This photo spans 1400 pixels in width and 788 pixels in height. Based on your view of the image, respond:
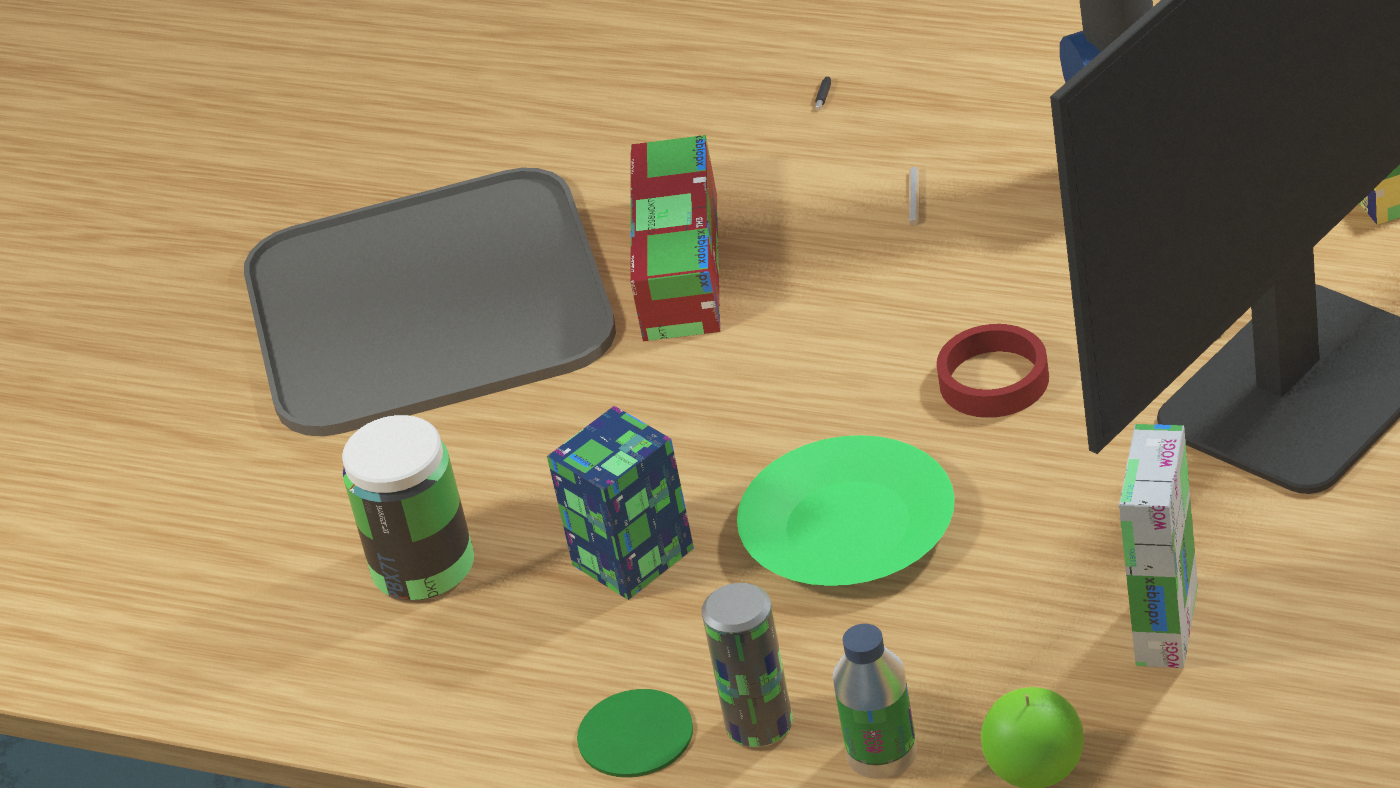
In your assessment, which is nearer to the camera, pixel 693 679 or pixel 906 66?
pixel 693 679

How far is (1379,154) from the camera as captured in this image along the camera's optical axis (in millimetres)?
3073

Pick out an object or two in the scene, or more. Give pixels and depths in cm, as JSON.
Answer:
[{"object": "coaster", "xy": [635, 733], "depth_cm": 294.3}, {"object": "plug", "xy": [823, 92], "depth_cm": 352.9}]

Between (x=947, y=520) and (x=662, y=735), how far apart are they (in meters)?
0.303

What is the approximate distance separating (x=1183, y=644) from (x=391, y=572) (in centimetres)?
64.9

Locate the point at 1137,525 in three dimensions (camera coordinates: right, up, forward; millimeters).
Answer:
(327, -98, 2821)

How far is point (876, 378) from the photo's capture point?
3224 millimetres

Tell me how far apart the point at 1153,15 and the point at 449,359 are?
843mm

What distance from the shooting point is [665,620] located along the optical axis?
9.971 ft

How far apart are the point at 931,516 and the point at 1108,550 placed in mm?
148

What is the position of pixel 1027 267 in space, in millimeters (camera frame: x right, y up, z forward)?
(287, 111, 3306)

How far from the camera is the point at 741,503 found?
10.172 feet

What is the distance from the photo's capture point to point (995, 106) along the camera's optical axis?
11.445 feet

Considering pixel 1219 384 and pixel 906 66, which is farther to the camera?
pixel 906 66

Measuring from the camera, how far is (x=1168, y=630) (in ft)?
9.477

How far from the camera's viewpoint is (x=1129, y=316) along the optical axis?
2859 mm

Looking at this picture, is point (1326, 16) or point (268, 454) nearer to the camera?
point (1326, 16)

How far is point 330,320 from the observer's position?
339.1 centimetres
